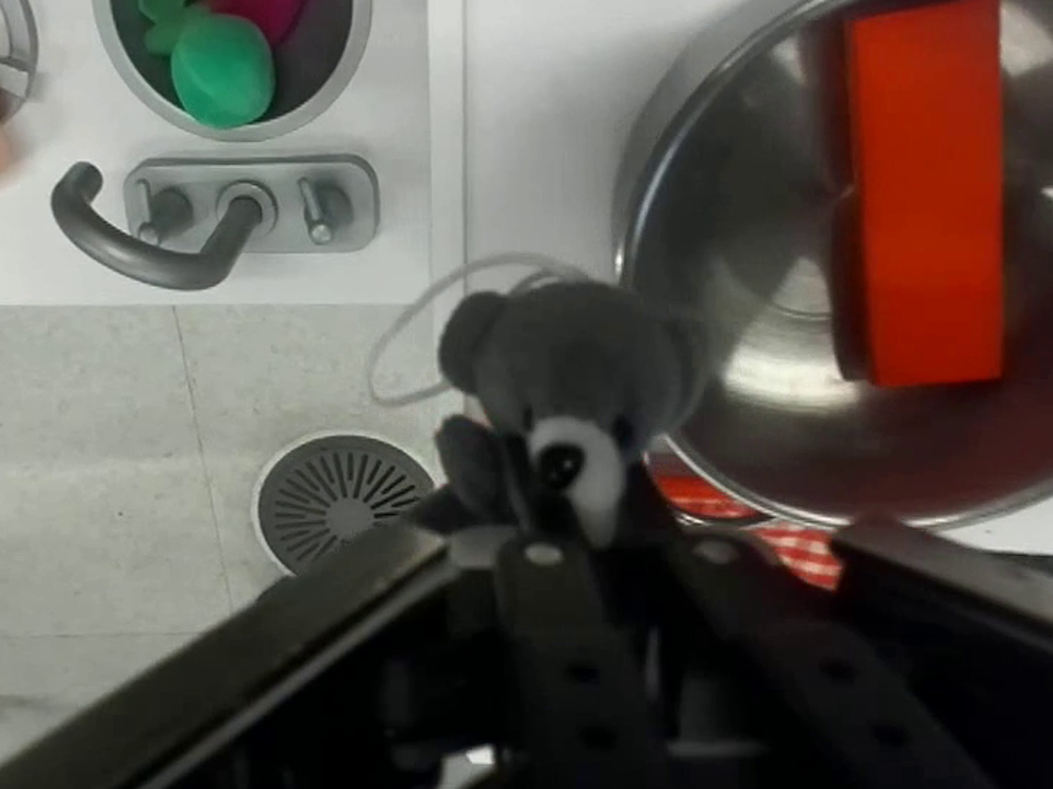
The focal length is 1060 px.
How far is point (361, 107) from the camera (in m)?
0.640
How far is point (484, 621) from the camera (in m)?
0.123
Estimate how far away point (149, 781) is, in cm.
8.9
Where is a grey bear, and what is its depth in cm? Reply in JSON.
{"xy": [581, 365], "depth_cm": 15.3}
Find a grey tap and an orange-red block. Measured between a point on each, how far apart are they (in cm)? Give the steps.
Grey tap: at (154, 265), depth ≈ 51.4 cm
Orange-red block: at (927, 193), depth ≈ 23.5 cm
Offset in the image plane ≈ 23.4 cm
Depth offset = 51.4 − 23.5 = 27.9 cm
Straight-line distance = √(offset in the image plane² + depth offset²) = √(23.4² + 27.9²) = 36.4 cm
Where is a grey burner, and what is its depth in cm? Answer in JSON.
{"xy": [5, 76], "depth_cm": 64.1}
